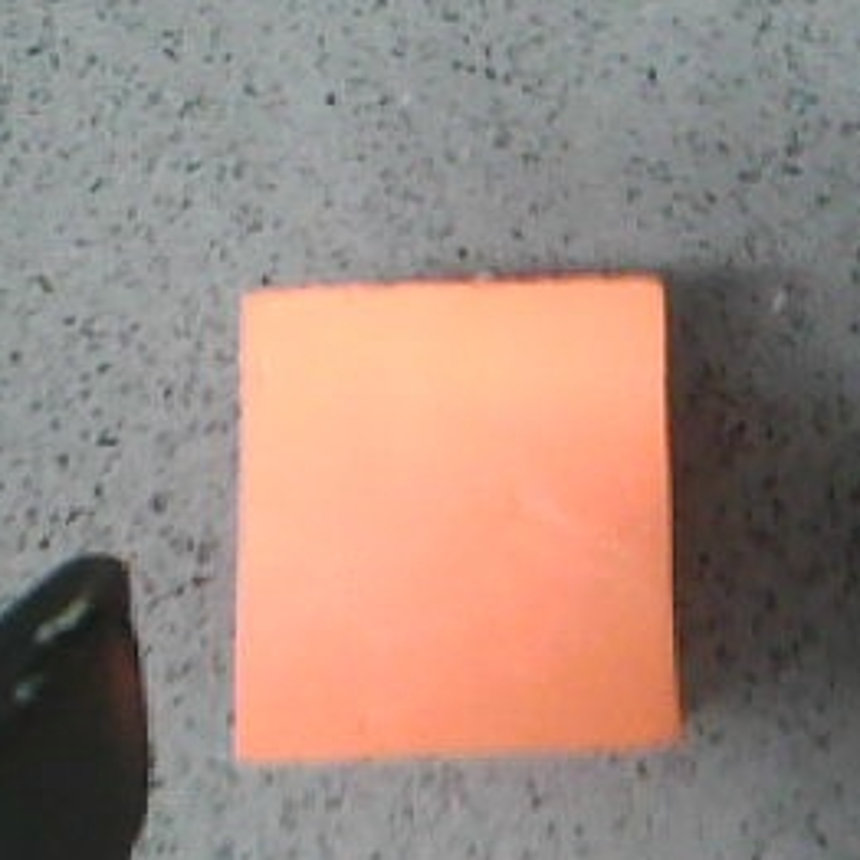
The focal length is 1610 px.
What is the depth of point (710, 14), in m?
0.310
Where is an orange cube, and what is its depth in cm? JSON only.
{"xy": [457, 451], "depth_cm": 22.1}
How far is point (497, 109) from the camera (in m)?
0.301
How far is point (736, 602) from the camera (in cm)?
27.7
